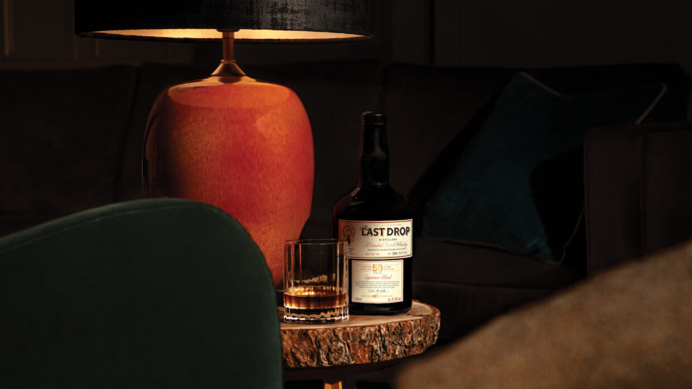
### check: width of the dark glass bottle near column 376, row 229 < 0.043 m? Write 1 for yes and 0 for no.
0

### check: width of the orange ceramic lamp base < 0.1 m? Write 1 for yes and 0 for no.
0

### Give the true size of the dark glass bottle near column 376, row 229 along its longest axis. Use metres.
0.25

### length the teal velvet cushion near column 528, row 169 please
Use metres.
0.52

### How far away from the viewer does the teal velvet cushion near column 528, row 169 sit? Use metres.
2.08

